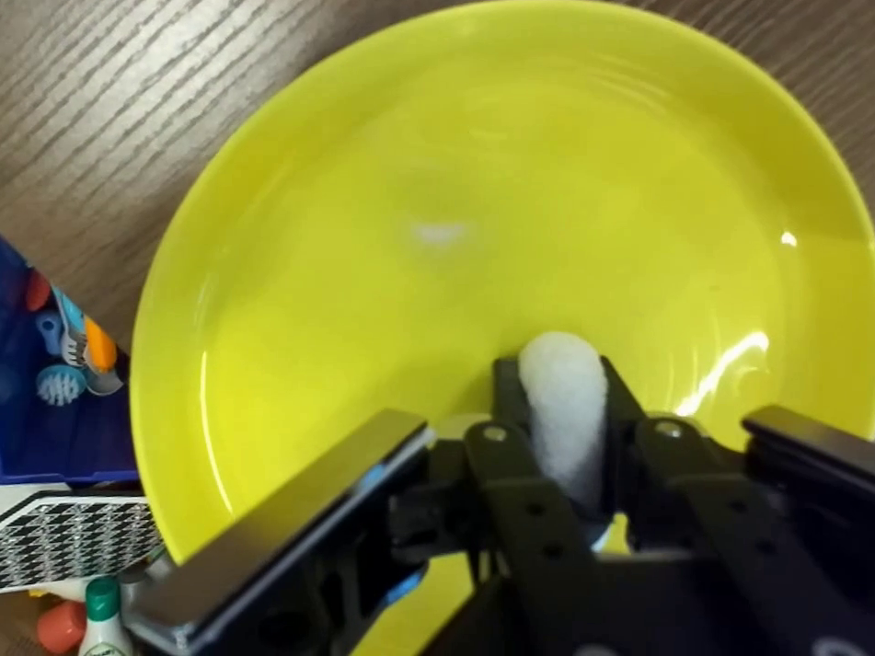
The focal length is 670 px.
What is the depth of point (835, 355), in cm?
17.4
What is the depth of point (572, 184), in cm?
16.5
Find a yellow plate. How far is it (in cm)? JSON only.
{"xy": [440, 150], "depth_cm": 15.9}
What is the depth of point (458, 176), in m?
0.161
